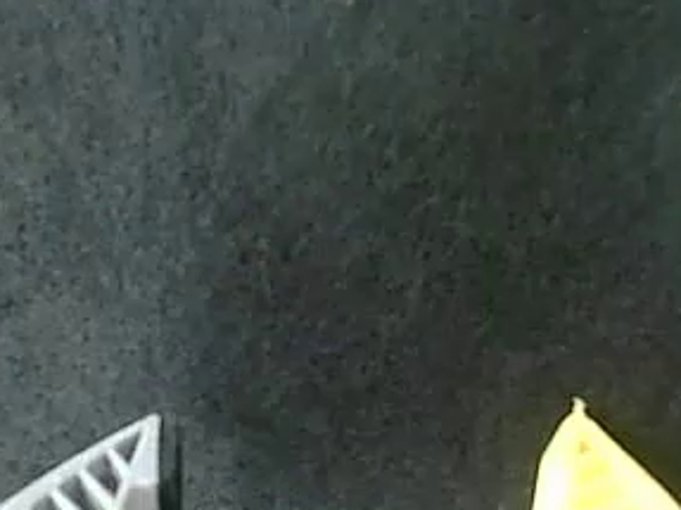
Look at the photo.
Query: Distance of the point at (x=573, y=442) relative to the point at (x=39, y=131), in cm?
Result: Somewhere around 7.0 centimeters.
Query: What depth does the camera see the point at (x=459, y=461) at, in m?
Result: 0.127 meters.
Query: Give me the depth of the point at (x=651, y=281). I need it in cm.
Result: About 12.2 centimeters from the camera.
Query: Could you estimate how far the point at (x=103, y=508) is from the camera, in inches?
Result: Roughly 4.0 inches.
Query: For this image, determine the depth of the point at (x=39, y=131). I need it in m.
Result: Approximately 0.126 meters.
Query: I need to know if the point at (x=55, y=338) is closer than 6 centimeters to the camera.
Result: No
